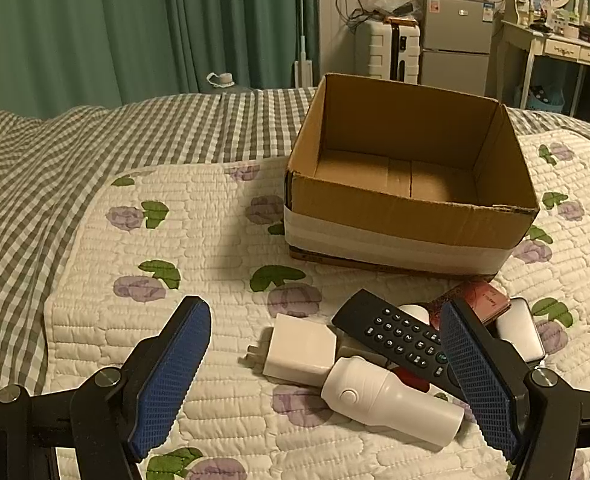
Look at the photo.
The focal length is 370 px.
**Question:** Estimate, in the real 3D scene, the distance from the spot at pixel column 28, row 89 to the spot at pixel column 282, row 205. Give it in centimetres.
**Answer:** 110.1cm

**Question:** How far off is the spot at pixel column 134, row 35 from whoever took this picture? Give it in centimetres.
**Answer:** 152.2cm

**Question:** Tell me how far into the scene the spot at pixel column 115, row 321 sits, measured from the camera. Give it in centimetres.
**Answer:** 27.4cm

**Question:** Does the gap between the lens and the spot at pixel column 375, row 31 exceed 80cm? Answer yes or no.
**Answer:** Yes

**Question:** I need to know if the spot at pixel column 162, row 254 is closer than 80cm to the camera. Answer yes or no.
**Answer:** Yes

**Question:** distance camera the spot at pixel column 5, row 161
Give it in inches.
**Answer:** 19.0in

